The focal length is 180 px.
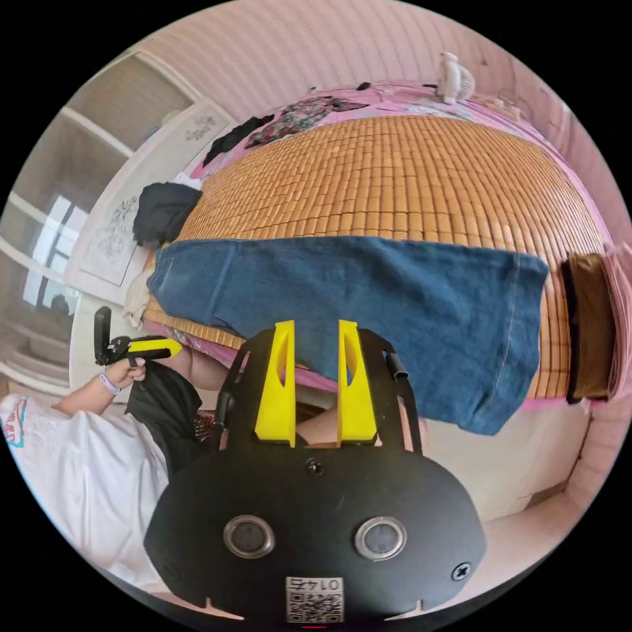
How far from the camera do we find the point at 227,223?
0.453 meters

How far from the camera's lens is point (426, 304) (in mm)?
199

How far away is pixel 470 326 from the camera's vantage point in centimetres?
17.5

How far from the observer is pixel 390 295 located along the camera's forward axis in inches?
8.77

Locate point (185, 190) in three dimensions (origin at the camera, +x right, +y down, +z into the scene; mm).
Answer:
(-632, -635, 610)

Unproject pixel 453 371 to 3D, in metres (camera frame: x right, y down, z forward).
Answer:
(0.157, 0.056, 0.174)

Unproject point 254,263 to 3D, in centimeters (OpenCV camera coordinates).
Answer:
(-12.3, -11.6, 33.4)

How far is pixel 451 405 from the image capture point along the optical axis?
0.549ft

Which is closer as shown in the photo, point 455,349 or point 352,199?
point 455,349

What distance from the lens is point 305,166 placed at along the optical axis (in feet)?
1.299

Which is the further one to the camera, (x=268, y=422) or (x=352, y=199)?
(x=352, y=199)

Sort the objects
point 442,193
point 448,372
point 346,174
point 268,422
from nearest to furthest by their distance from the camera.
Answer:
1. point 268,422
2. point 448,372
3. point 442,193
4. point 346,174

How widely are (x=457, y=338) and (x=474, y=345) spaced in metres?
0.025

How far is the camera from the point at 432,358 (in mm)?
188

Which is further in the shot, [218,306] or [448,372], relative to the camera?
[218,306]

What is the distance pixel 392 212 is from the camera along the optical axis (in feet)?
0.847

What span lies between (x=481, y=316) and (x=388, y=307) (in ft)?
0.401

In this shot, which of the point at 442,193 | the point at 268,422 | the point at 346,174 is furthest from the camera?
the point at 346,174

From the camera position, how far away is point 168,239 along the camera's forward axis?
2.140ft

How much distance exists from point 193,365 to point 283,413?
1.994 feet

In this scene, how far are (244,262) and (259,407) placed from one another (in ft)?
1.133

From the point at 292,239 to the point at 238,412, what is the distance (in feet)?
1.016

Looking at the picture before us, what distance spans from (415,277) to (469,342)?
4.12 inches
